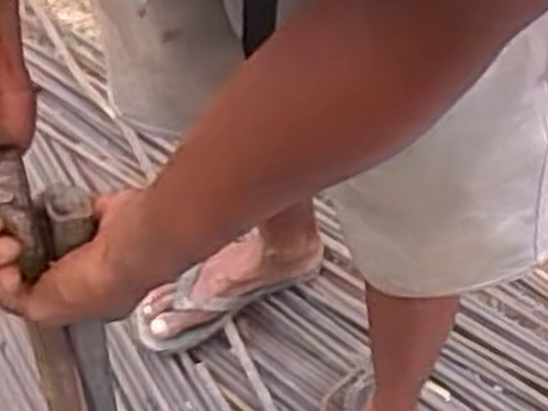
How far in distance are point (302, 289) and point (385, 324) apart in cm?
39.0

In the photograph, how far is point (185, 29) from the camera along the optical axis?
73.6 cm

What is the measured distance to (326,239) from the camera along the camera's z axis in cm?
145.2

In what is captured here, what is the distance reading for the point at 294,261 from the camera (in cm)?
136.6

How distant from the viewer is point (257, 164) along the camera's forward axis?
1.554ft

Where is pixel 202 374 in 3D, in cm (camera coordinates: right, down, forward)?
(-9.6, 23.3, 135.5)

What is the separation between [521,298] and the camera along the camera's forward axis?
4.639 feet

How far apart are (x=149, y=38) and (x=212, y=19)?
7.9 cm

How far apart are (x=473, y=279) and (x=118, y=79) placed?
36.8cm

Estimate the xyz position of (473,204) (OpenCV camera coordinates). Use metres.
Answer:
(0.155, -0.001, 0.730)

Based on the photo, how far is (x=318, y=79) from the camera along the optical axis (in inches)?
16.76

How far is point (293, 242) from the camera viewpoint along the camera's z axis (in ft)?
4.380

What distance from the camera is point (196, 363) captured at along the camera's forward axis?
1.365 meters

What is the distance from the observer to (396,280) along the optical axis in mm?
866

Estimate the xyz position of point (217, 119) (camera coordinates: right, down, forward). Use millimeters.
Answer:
(-28, -44, 492)
